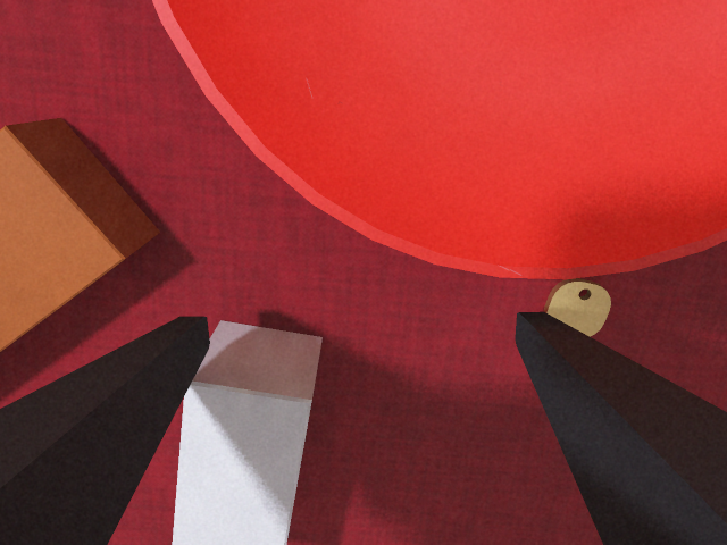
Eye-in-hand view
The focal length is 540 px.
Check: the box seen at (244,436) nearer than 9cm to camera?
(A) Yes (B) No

B

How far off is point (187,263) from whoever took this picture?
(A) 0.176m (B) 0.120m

A

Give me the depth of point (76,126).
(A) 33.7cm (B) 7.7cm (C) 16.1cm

C

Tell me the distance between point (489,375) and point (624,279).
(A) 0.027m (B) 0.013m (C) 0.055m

C

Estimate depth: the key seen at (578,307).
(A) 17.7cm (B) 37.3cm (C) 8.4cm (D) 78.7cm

A

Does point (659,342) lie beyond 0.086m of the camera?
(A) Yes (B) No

A

